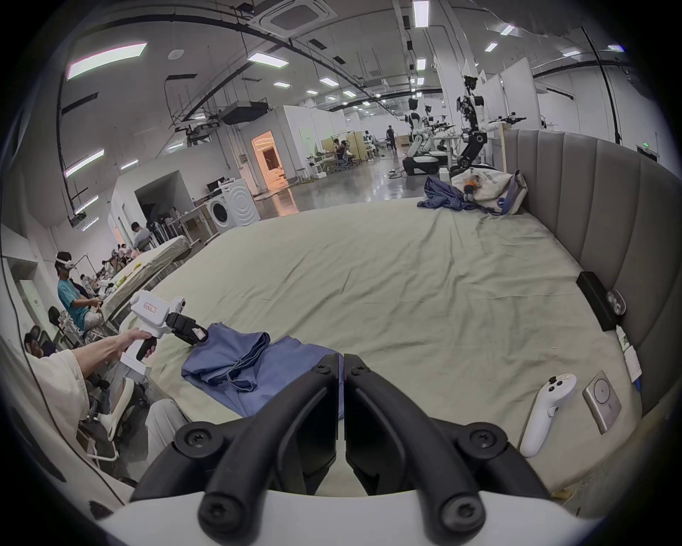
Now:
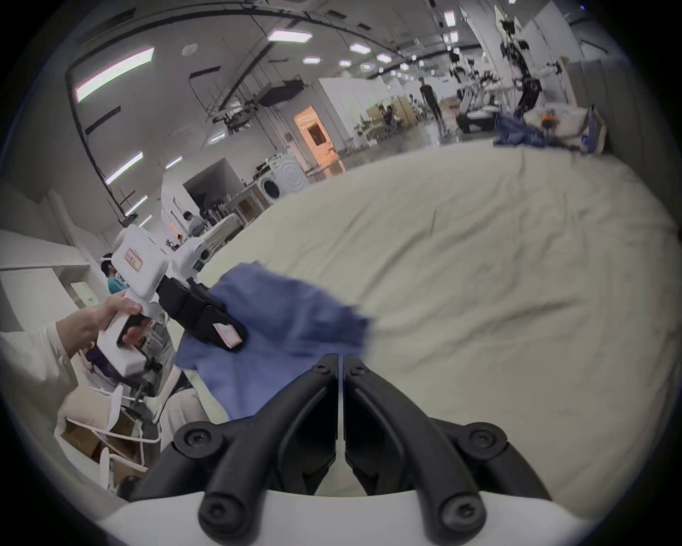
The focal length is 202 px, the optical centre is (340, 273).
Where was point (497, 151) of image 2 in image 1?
[417, 213]
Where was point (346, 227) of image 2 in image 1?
[285, 278]
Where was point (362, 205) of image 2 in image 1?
[299, 258]
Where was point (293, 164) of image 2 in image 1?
[244, 190]
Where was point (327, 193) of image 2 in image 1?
[272, 236]
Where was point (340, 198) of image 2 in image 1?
[282, 245]
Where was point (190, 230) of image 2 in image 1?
[136, 242]
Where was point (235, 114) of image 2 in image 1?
[198, 127]
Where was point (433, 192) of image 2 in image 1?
[352, 255]
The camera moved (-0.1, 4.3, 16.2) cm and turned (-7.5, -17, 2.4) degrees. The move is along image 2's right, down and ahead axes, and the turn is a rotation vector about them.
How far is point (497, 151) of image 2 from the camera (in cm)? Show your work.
In image 1: (417, 213)
Lens distortion: too large to triangulate
Estimated depth ~ 45.3 cm
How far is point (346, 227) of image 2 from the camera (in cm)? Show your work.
In image 1: (285, 278)
Lens distortion: small
Corrected for the turn = (285, 278) rotated by (7.5, 17, -2.4) degrees = (346, 253)
Parallax in y = 253 - 227 = 26 px
Pixels from centre = 253 - 273 = -20 px
Depth = (focal length * move down - pixels from centre * move ahead) / parallax = (202 * 4.3 - (-20) * 16.2) / 26 = (868.6 - (-324)) / 26 = 1192.6 / 26 = 45.9 cm
